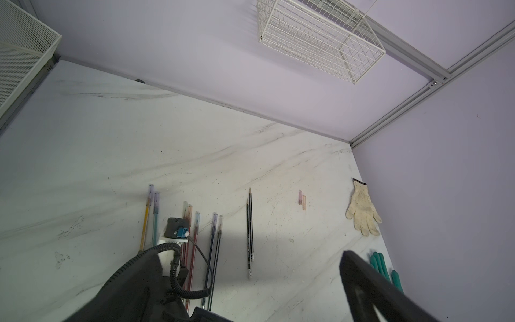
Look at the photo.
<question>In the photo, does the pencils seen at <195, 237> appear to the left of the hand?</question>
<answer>Yes</answer>
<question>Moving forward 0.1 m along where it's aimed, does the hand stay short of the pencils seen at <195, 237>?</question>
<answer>Yes</answer>
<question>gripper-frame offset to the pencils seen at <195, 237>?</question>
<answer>0.137 m left, 0.262 m down, 0.243 m forward</answer>
